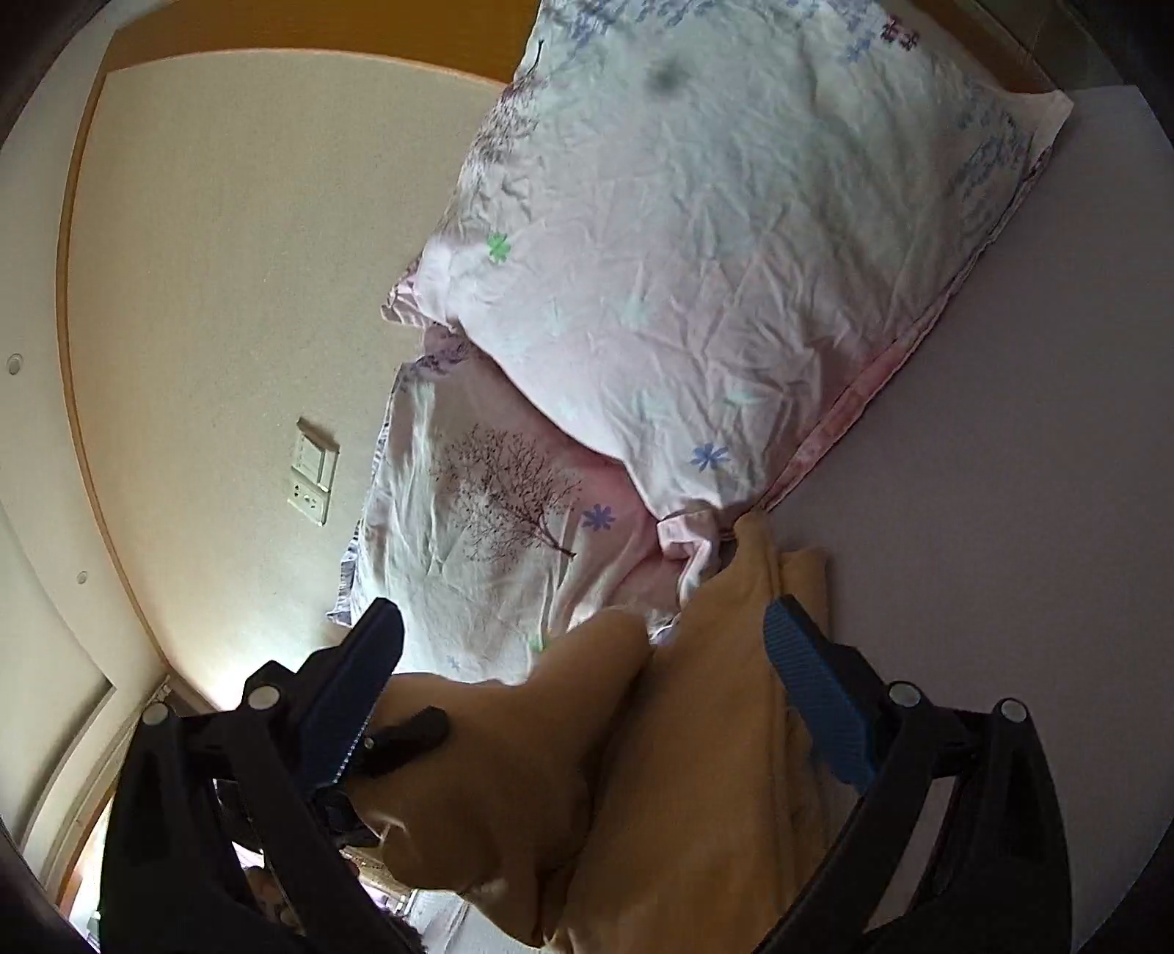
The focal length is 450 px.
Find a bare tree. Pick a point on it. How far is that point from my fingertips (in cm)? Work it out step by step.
Where the fingertips would meet: at (588, 603), depth ~ 12.9 cm
Bare tree: at (507, 492), depth ~ 38.2 cm
Forward = object depth - fingertip depth = 38.2 - 12.9 = 25.3 cm
Right of the fingertips ~ -6.7 cm
Down from the fingertips ~ -2.6 cm
Straight-line distance = sqrt(forward**2 + right**2 + down**2) = sqrt(25.3**2 + (-6.7)**2 + (-2.6)**2) = 26.3 cm
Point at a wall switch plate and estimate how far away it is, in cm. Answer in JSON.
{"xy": [307, 498], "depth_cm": 64.6}
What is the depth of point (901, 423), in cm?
21.6
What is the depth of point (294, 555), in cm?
73.3
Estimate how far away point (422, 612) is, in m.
0.437
